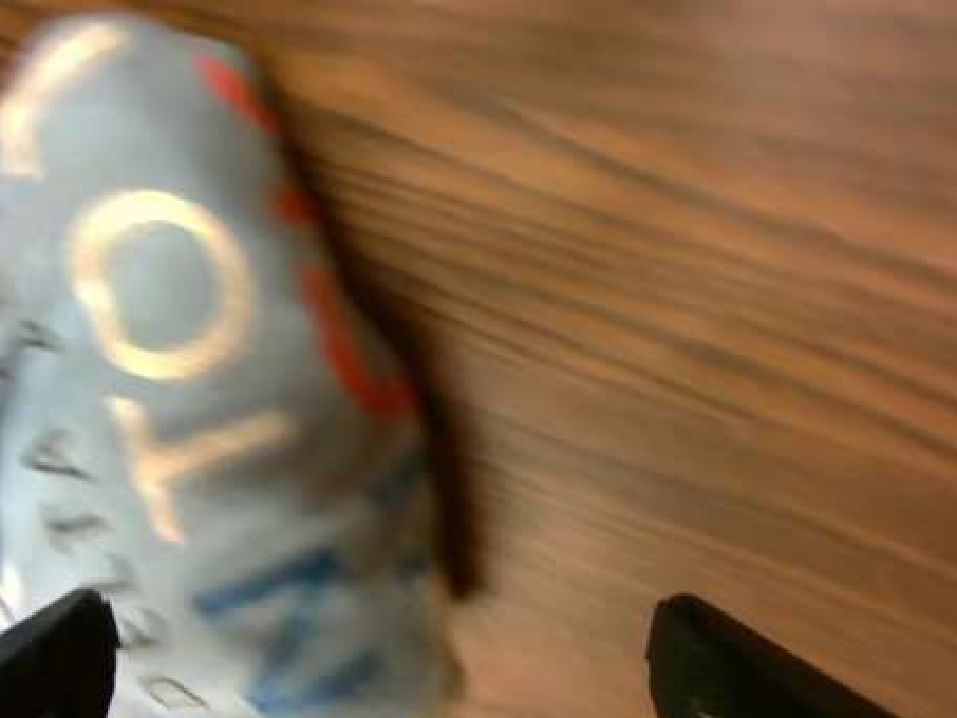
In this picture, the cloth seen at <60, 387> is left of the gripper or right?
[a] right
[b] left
b
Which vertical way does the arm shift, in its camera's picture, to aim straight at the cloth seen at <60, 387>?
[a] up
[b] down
a
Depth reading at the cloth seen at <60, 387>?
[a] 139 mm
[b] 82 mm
a
